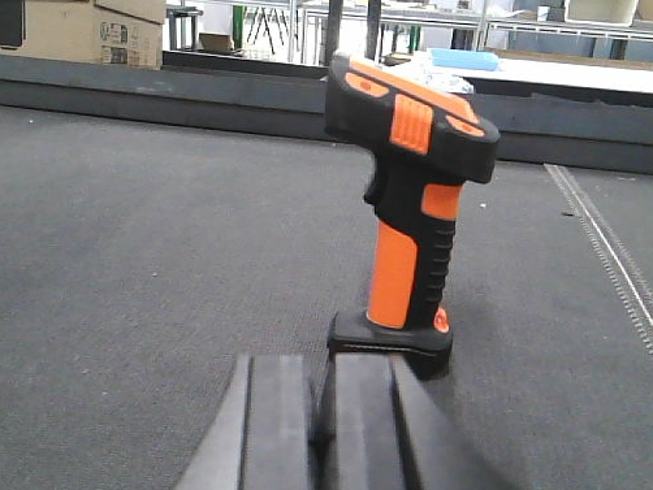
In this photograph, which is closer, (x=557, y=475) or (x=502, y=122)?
(x=557, y=475)

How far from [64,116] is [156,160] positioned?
10.79 inches

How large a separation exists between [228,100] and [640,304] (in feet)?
2.036

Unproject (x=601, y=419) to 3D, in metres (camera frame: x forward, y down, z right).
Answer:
(0.371, 0.099, 0.156)

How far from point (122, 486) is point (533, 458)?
0.670 ft

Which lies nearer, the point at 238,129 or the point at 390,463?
the point at 390,463

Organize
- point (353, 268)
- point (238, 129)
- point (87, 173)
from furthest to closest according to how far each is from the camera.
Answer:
1. point (238, 129)
2. point (87, 173)
3. point (353, 268)

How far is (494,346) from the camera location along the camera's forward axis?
0.435 m

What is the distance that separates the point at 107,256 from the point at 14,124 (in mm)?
492

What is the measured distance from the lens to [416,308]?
1.274 feet

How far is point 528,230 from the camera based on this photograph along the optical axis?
636mm

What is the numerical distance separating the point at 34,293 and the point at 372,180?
26.4 centimetres

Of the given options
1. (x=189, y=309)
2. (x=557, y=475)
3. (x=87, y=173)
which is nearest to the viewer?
(x=557, y=475)

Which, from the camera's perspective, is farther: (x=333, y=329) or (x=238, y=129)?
(x=238, y=129)

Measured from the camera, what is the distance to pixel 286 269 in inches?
20.43

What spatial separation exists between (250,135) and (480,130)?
614 millimetres

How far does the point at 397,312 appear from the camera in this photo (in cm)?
39.0

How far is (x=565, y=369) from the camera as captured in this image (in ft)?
1.359

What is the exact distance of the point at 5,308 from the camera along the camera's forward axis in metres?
0.439

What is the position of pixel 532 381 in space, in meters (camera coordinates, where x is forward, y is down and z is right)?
(0.400, 0.084, 0.127)

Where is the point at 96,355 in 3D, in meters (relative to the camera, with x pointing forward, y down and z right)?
(0.393, 0.068, -0.141)

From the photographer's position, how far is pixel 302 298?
0.476 metres

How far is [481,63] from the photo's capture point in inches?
84.39
